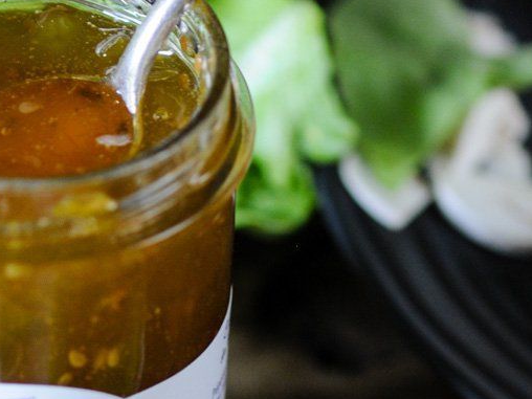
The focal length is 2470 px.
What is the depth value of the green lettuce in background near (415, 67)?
About 511 millimeters.
